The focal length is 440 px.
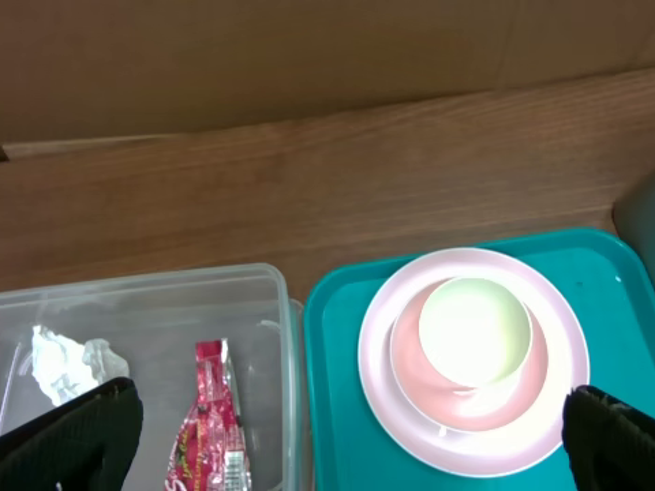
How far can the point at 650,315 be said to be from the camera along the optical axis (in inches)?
13.95

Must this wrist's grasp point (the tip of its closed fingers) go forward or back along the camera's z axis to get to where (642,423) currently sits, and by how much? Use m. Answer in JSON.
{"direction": "back", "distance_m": 0.024}

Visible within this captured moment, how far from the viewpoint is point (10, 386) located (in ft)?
1.45

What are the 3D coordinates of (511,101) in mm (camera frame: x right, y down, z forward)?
(203, -159, 475)

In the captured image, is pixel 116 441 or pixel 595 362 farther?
pixel 595 362

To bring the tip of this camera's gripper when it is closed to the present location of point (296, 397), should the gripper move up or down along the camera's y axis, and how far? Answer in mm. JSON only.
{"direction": "down", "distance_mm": 74}

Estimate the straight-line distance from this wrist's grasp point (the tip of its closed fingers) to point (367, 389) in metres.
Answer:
0.28

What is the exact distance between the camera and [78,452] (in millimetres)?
77

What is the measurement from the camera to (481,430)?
0.33 metres

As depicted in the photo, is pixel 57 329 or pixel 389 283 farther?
pixel 57 329

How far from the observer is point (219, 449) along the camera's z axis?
1.204 feet

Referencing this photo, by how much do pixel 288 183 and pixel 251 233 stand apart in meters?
0.07

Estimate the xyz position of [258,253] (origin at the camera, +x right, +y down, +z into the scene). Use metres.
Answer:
(-0.070, 0.008, 0.460)

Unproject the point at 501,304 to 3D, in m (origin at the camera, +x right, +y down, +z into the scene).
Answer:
(0.120, 0.041, 0.298)

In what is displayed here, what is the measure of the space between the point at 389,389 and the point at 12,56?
19.50 inches

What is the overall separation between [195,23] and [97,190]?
0.767 feet

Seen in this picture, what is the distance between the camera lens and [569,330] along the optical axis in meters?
0.35

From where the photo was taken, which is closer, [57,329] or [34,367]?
[34,367]

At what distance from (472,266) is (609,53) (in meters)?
0.28

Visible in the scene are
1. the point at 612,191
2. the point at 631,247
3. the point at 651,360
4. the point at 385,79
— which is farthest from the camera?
the point at 385,79

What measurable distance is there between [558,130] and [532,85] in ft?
0.21

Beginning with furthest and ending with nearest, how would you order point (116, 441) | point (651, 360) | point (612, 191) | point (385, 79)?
point (385, 79), point (612, 191), point (651, 360), point (116, 441)

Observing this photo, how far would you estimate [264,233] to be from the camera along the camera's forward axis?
0.47m

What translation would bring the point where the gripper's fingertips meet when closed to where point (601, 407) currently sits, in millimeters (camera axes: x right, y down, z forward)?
(47, -3, -15)

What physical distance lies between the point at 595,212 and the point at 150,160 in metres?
0.49

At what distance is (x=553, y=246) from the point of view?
0.40 m

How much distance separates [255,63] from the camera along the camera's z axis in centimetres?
45.4
